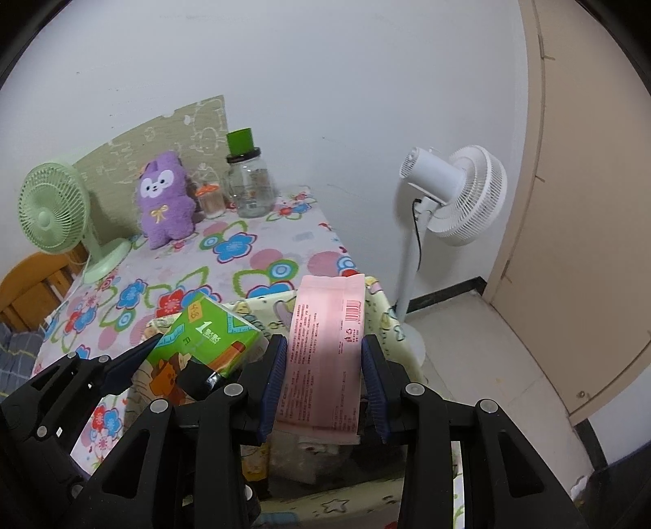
> how far between the point at x=195, y=246 and the point at x=468, y=366
(Unit: centimetres) Round it. Leave out the unit.
110
> Guess how far the point at x=238, y=138 is from the lens. (Unit: centimetres) Round it. Leave out the unit.
40
> What's the distance to the point at x=468, y=366 from the camera position in centimetres? Round it. Leave out the unit.
92
> distance camera the point at x=195, y=246
(Unit: centimetres) Round it. Leave out the unit.
45
> how far away is the point at x=227, y=415 from the camera in this shot
(Unit: centimetres) Round it. Leave out the unit.
6
